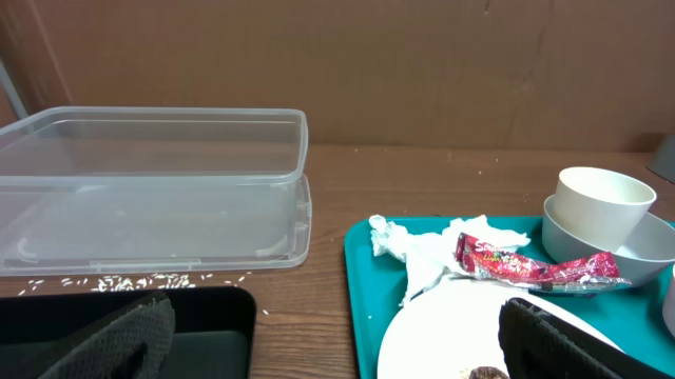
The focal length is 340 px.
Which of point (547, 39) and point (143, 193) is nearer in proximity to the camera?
point (143, 193)

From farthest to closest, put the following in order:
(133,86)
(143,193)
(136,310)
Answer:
(133,86) > (143,193) > (136,310)

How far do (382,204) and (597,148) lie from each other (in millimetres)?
481

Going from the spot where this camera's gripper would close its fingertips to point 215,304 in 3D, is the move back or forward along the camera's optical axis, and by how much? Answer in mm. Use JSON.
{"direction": "forward", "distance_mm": 170}

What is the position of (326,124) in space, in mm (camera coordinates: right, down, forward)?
(-22, -116, 603)

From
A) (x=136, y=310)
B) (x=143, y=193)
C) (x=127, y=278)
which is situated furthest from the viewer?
(x=127, y=278)

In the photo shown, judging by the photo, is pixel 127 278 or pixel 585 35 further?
pixel 585 35

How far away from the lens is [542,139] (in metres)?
0.626

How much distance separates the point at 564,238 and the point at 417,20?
14.61 inches

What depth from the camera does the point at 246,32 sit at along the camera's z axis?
52.8cm

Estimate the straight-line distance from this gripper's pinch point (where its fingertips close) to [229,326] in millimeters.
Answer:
215

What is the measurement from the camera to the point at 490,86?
0.572m

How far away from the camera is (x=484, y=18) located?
0.517m

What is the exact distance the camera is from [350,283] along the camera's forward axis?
310mm

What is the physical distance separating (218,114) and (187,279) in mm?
214

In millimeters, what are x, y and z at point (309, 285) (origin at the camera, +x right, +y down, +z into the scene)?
(-28, 91, 328)

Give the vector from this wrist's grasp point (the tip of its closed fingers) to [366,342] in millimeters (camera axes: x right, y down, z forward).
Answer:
(23, 88, 177)

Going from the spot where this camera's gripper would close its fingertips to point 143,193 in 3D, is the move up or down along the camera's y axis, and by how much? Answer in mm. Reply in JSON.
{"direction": "up", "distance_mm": 32}

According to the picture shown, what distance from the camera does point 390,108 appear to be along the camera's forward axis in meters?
0.589

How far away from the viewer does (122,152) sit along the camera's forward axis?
1.511ft

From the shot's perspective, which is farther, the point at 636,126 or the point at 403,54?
the point at 636,126

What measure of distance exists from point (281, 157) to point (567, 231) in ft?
1.148

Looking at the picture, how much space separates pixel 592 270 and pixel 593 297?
4.6 cm

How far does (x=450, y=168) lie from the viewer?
550mm

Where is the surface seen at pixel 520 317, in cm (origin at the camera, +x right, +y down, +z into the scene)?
(4.6, 3.2, 8.6)

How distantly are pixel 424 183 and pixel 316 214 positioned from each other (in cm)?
17.6

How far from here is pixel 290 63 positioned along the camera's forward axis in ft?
1.799
